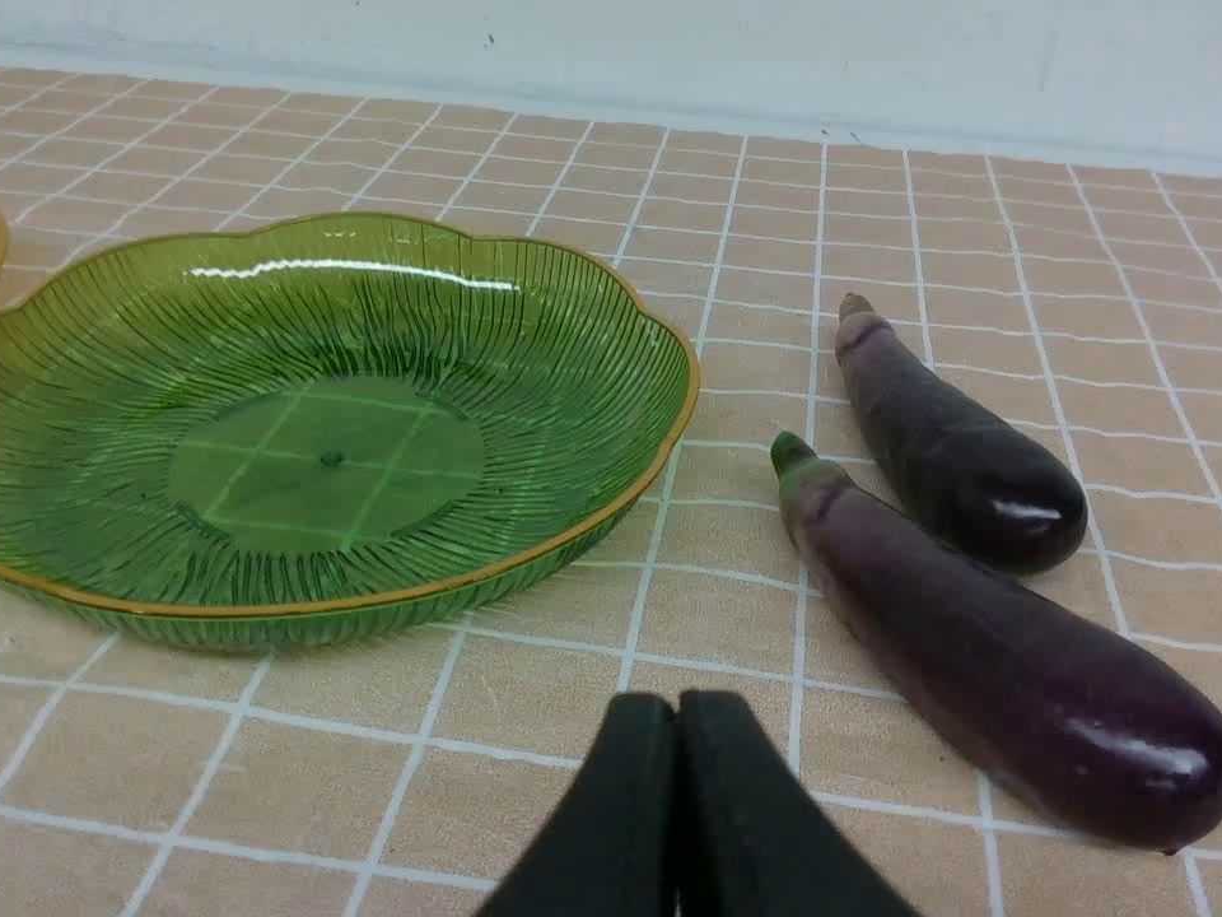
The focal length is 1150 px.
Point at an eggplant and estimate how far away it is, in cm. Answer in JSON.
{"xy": [1054, 702], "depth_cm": 28.0}
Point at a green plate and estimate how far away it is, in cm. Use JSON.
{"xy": [307, 424], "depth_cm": 42.7}
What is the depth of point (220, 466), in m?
0.404
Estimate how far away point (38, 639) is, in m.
0.330
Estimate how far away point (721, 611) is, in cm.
35.3
